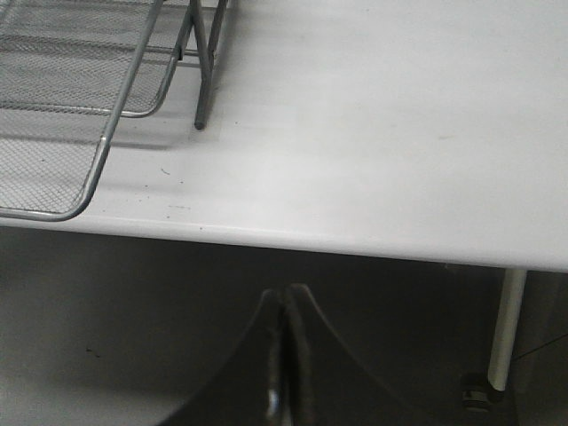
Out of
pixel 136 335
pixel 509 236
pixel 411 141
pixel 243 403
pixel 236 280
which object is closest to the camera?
pixel 243 403

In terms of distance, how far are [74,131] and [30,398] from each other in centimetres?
78.5

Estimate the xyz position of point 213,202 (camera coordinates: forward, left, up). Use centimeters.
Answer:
(39.7, 6.2, 0.0)

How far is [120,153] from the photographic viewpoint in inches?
16.74

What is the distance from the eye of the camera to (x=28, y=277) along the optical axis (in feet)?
3.208

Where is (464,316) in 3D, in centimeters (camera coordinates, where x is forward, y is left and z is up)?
(94.7, -39.4, -24.4)

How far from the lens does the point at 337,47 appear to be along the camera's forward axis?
0.502m

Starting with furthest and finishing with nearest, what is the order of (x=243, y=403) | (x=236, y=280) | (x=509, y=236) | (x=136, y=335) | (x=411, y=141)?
1. (x=136, y=335)
2. (x=236, y=280)
3. (x=411, y=141)
4. (x=509, y=236)
5. (x=243, y=403)

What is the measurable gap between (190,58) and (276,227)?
0.763ft

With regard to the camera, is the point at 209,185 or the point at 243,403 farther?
the point at 209,185

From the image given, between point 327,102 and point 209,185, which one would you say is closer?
point 209,185

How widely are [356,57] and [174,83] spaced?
20.3 cm

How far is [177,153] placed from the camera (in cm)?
42.6

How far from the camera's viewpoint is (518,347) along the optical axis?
75.9 cm

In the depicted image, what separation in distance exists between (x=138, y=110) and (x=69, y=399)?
818 mm

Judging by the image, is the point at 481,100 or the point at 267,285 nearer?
the point at 481,100

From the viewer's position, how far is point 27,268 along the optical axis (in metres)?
0.974

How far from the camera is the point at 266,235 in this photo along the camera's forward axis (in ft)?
1.250

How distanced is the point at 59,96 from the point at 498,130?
44.8cm

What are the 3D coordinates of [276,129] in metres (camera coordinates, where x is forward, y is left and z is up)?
(0.441, 0.005, 0.074)

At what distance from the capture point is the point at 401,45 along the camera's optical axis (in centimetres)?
50.2

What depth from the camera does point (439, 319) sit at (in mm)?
957

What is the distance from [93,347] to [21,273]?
0.747ft
